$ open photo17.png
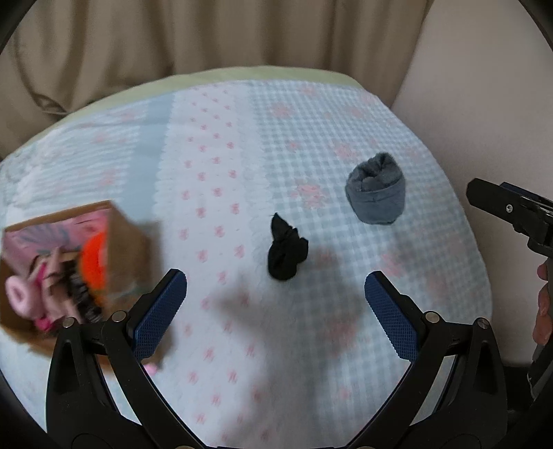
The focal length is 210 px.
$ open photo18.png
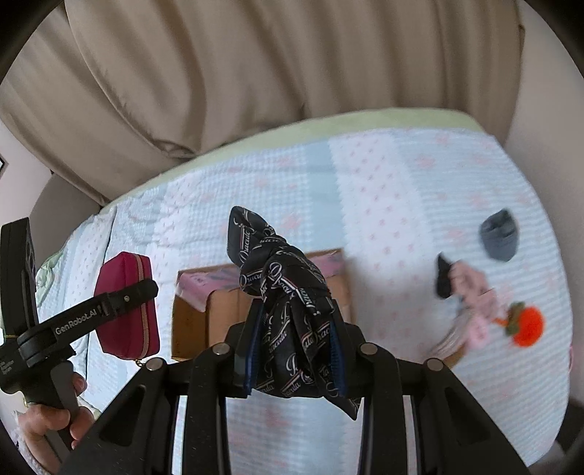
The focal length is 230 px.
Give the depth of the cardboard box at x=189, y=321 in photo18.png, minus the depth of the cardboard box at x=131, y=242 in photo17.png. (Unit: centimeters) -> 20.1 centimeters
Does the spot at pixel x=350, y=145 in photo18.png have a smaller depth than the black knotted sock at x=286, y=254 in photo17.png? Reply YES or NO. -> NO
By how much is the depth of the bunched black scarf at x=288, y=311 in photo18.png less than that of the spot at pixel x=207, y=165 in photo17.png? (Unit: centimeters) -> 19.9 centimeters
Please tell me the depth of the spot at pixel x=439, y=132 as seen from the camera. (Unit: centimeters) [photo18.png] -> Approximately 42.6 centimeters
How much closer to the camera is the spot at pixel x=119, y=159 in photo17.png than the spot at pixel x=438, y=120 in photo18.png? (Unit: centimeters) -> 15.2 centimeters
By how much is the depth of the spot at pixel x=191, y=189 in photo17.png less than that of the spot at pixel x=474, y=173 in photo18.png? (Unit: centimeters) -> 8.1 centimeters
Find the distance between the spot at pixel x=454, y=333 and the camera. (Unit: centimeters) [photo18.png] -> Approximately 25.3 centimeters
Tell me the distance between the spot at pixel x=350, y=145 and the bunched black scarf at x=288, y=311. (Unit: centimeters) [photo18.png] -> Approximately 50.4 centimeters
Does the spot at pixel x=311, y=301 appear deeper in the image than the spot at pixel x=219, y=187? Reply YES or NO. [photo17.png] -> NO
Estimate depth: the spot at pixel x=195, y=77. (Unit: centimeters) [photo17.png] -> Approximately 44.9 centimeters
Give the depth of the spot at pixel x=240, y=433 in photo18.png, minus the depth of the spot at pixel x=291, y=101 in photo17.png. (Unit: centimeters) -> -10.1 centimeters
